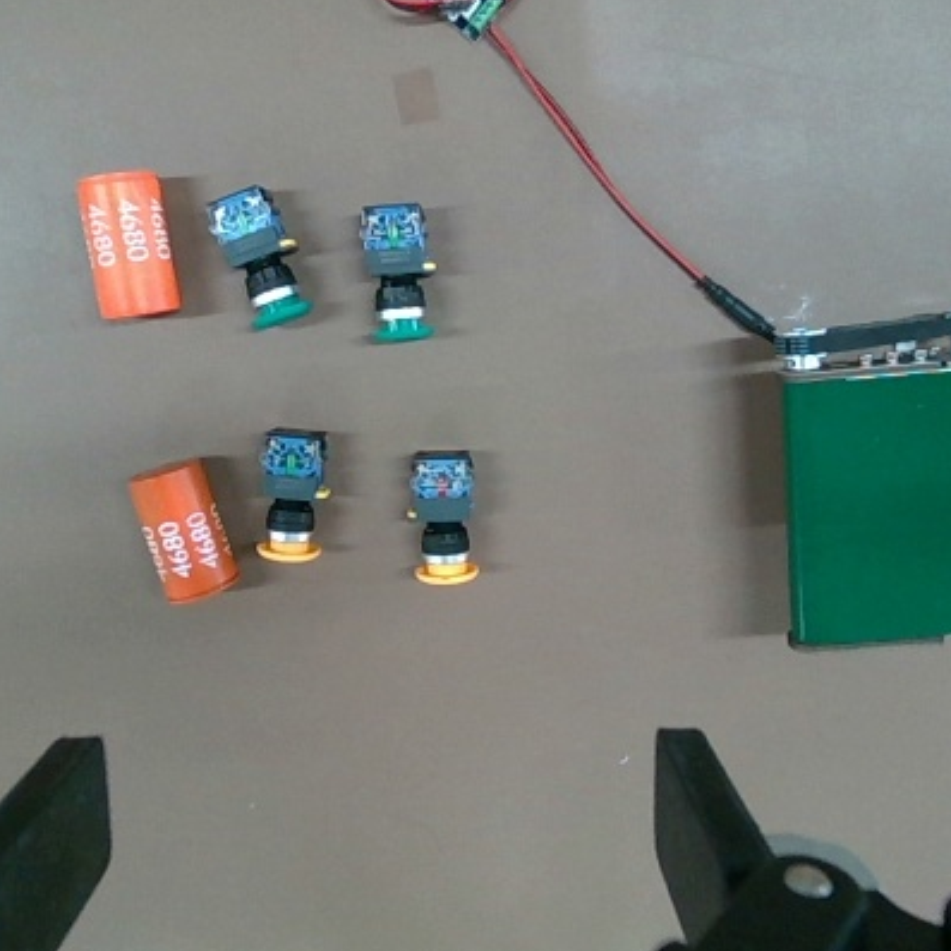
Project the fingertip-to-orange cylinder at (128, 243) vector onto the approach axis: how long is it?
(a) 2.144 m (b) 0.670 m (c) 1.198 m (d) 0.374 m
d
Up or down relative to the camera picture to get the arm pointing at the orange cylinder at (128, 243)?
(a) down (b) up
b
Compared with the jaws, is the orange cylinder at (128, 243) on the left or the right?
(a) right (b) left
b
